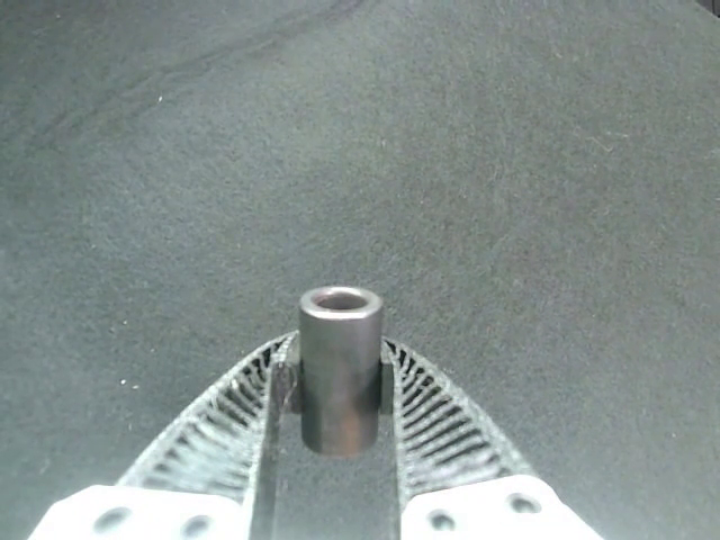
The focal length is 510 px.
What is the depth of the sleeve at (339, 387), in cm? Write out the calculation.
True span ≈ 4.0 cm
Opposite edges: (339, 455), (341, 286)
Span in the image = sqrt((341 - 339)^2 + (455 - 286)^2) = 169 px
Distance = focal length * true span / span in the image = 510 * 4.0 / 169 = 12.1 cm
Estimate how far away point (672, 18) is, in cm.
31.4
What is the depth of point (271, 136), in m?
0.223
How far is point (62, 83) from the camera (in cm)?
21.8
